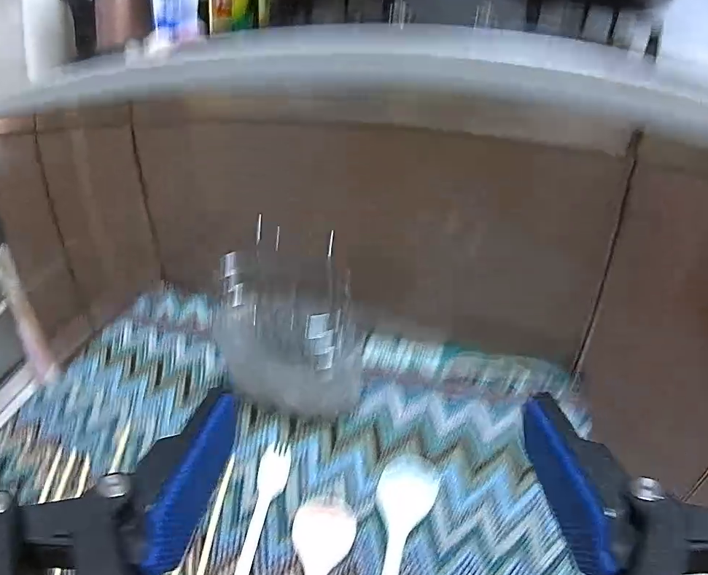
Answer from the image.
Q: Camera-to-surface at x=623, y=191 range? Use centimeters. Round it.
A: ~35 cm
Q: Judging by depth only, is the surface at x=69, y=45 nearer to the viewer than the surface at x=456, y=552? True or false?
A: False
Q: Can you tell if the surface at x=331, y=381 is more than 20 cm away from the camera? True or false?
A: True
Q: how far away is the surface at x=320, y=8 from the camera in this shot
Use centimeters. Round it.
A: ~64 cm
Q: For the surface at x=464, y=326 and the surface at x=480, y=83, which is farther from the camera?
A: The surface at x=464, y=326
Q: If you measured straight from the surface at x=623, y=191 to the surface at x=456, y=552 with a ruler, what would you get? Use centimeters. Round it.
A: ~34 cm
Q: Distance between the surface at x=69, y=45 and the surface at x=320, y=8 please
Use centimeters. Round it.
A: ~41 cm
